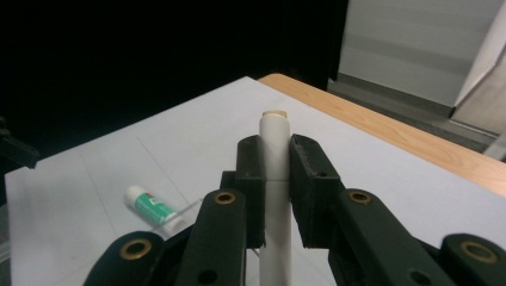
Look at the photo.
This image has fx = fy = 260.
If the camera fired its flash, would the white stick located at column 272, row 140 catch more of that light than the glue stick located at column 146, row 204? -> yes
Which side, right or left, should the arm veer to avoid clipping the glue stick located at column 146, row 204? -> right
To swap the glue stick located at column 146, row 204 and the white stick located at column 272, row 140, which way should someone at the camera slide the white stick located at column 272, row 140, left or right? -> left
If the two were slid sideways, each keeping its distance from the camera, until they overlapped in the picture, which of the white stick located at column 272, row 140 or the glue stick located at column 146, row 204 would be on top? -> the white stick
